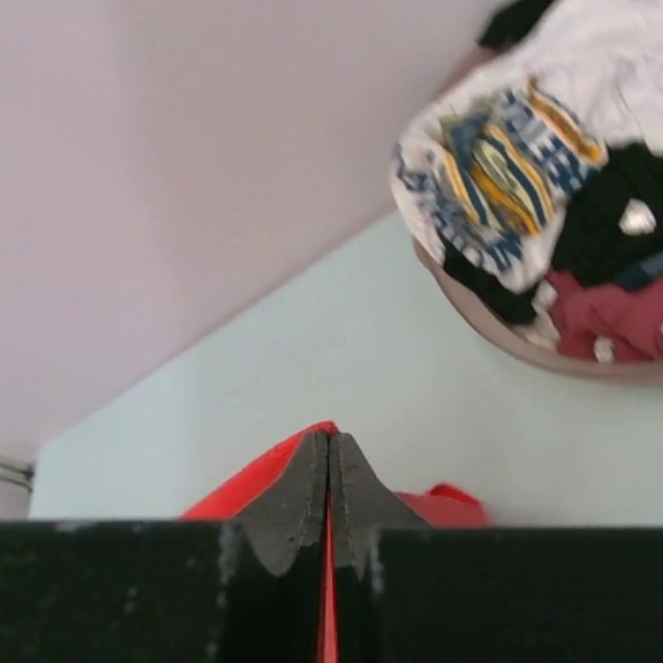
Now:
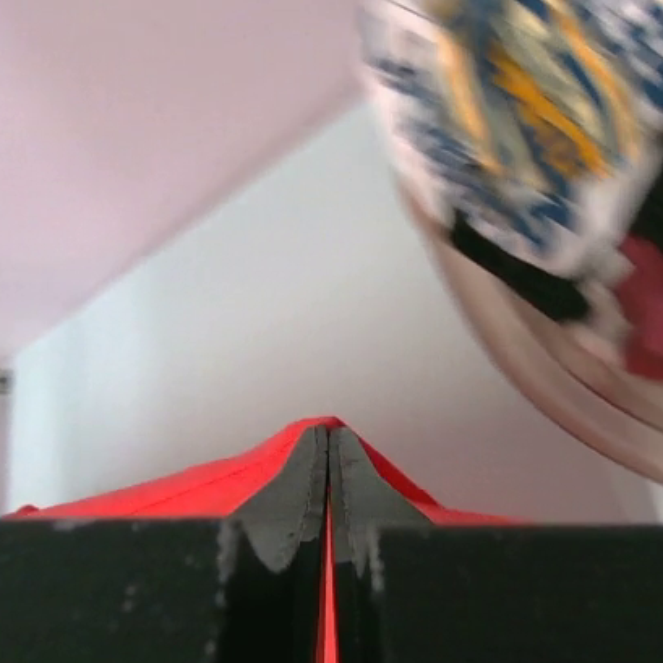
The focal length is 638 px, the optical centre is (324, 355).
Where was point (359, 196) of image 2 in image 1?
[365, 289]
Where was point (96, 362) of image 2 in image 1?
[128, 440]
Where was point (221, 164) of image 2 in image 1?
[256, 272]
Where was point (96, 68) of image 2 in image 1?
[184, 191]
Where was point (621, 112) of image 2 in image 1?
[543, 195]
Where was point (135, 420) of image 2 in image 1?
[166, 481]
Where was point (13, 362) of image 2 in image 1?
[38, 454]
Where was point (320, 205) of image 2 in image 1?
[334, 298]
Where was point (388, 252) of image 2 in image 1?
[389, 323]
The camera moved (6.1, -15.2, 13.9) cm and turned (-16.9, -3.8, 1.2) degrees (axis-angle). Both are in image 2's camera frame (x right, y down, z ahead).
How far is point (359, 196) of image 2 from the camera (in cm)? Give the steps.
Match in image 1: (365, 289)
Lens distortion: small
With the camera's turn undone = (365, 289) rotated by (16.9, 3.8, -1.2) degrees = (409, 84)
Parallax in y = 84 − 196 = -112 px
Pixels from centre = 84 − 355 = -271 px
Depth = (focal length × move down − pixels from centre × move ahead) ÷ parallax = (638 × (-15.2) − (-271) × 13.9) ÷ (-112) = (-9697.6 − (-3766.9)) ÷ (-112) = -5930.7 ÷ (-112) = 53.0 cm
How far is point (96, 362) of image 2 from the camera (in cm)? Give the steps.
Match in image 1: (128, 440)
Lens distortion: small
With the camera's turn undone = (128, 440) rotated by (16.9, 3.8, -1.2) degrees = (173, 254)
Parallax in y = 254 − 362 = -108 px
Pixels from centre = 254 − 355 = -101 px
Depth = (focal length × move down − pixels from centre × move ahead) ÷ parallax = (638 × (-15.2) − (-101) × 13.9) ÷ (-108) = (-9697.6 − (-1403.9)) ÷ (-108) = -8293.7 ÷ (-108) = 76.8 cm
